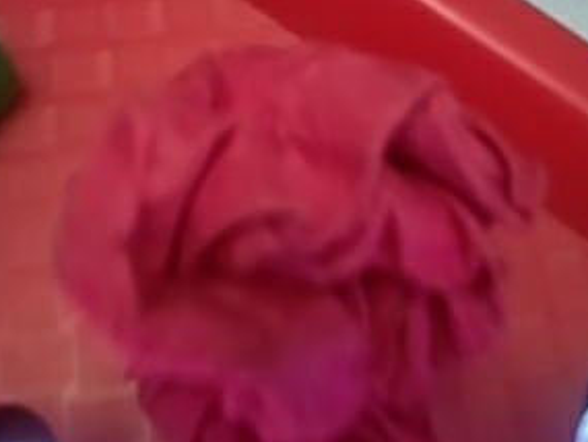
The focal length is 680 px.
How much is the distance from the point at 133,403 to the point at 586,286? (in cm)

6.7 centimeters

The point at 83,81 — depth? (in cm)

10.2 centimeters

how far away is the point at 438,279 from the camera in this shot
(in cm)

6.1 centimeters

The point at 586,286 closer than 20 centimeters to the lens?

yes

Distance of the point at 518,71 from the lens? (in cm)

8.9 centimeters

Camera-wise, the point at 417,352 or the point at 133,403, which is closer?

the point at 417,352

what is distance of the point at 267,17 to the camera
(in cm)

10.7 centimeters

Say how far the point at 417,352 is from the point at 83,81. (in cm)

6.6 centimeters

